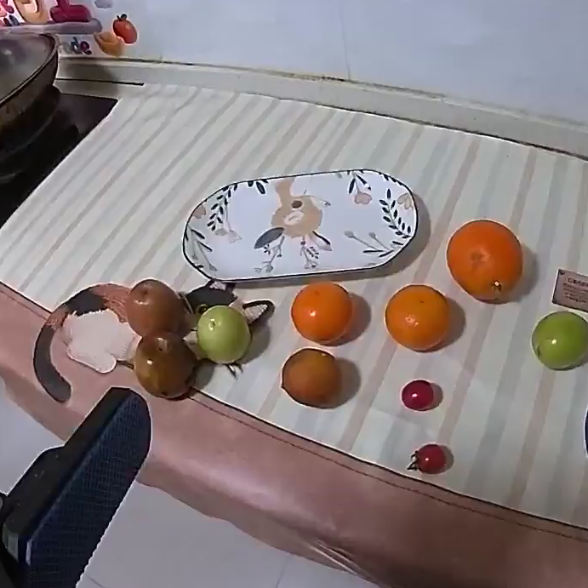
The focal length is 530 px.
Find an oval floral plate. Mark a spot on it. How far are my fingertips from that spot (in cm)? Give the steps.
Where the fingertips would meet: pixel (371, 387), depth ≈ 12.9 cm
Oval floral plate: pixel (326, 222), depth ≈ 62.9 cm
Forward = object depth - fingertip depth = 62.9 - 12.9 = 50.0 cm
Right of the fingertips ≈ -5.0 cm
Down from the fingertips ≈ -6.0 cm
Straight-line distance = sqrt(forward^2 + right^2 + down^2) = sqrt(50.0^2 + (-5.0)^2 + (-6.0)^2) = 50.6 cm
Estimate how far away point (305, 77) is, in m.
0.779
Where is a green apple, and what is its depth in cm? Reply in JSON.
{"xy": [562, 338], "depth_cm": 46.6}
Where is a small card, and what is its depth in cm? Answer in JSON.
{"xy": [576, 292], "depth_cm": 54.7}
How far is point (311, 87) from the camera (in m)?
0.785
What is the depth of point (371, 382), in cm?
49.9
